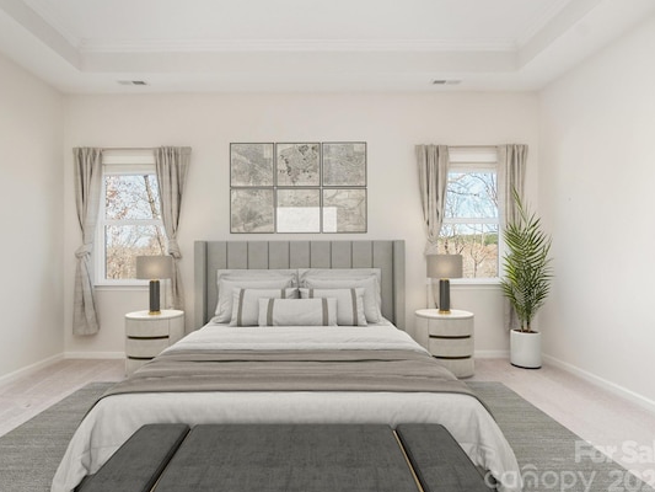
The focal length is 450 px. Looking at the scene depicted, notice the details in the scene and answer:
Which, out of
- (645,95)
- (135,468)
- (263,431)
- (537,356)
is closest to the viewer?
(135,468)

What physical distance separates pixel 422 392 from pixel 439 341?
2.01 meters

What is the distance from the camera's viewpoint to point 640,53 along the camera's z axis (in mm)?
3525

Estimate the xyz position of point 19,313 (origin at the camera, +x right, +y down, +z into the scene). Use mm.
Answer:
(-2850, 619, 4072)

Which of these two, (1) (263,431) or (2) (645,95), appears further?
(2) (645,95)

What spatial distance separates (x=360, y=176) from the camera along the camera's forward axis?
15.9ft

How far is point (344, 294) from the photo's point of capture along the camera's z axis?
3.95m

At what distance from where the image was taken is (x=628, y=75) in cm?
366

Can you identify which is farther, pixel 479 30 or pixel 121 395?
pixel 479 30

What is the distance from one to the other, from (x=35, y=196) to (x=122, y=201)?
33.4 inches

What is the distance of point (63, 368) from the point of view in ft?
14.5

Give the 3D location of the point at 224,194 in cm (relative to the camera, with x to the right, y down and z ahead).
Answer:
(-110, -54, 481)

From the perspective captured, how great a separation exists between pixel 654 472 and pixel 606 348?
164 centimetres

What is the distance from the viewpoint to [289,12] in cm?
368

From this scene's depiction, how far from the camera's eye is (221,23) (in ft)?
12.6

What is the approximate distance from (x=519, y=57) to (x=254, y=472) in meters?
4.32

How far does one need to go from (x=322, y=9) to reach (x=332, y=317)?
2480 millimetres

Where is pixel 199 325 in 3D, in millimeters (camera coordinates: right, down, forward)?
(-1285, 797, 4504)

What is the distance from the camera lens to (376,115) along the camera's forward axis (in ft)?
16.0

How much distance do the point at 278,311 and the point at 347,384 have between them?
1504 millimetres

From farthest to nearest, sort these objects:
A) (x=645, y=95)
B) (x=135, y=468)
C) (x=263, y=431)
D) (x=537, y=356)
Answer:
(x=537, y=356) > (x=645, y=95) > (x=263, y=431) > (x=135, y=468)

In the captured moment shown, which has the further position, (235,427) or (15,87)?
(15,87)

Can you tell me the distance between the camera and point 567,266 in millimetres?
4483
